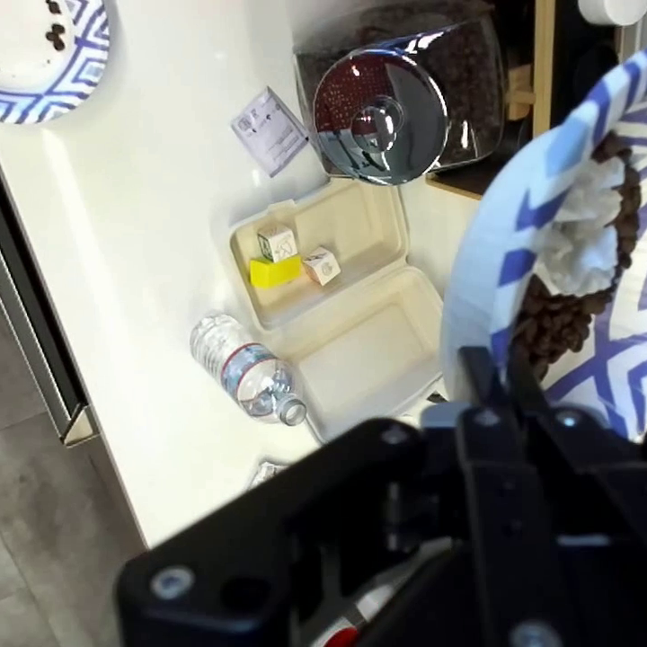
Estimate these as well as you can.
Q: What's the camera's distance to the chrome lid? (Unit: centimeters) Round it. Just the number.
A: 60
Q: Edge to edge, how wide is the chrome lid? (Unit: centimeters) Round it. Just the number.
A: 13
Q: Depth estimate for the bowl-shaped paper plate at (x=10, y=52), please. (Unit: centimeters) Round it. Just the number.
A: 55
